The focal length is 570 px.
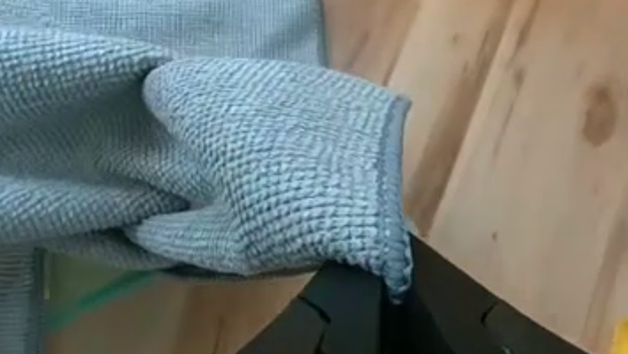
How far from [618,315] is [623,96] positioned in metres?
0.112

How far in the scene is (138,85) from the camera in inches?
7.15

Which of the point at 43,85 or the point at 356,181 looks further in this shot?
the point at 43,85

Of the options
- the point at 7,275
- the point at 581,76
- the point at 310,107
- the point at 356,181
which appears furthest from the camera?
the point at 581,76

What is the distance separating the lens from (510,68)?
279mm

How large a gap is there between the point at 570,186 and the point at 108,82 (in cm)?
21.7

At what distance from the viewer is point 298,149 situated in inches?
4.49

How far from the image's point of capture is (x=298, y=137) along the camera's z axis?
117mm

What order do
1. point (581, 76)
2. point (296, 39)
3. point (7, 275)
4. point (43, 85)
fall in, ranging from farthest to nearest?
1. point (581, 76)
2. point (296, 39)
3. point (7, 275)
4. point (43, 85)

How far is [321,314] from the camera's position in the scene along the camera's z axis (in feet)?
0.231

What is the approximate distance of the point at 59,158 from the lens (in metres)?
0.194

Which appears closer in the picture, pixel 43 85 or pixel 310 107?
pixel 310 107

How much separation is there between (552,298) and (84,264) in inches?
8.20

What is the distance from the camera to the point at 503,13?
281 millimetres

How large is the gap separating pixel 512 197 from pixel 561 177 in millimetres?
30

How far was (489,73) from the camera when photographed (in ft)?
0.905

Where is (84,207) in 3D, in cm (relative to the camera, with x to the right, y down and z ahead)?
(-7.4, 1.0, 18.9)

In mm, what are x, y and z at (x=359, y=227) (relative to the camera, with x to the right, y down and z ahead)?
(8, 8, 94)

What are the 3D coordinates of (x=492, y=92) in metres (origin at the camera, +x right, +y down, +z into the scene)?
(0.087, -0.041, 0.275)

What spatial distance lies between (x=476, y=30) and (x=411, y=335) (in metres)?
0.228

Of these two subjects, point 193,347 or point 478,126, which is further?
point 478,126

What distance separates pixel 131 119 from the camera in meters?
0.190

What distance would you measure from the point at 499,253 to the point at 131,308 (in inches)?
6.42
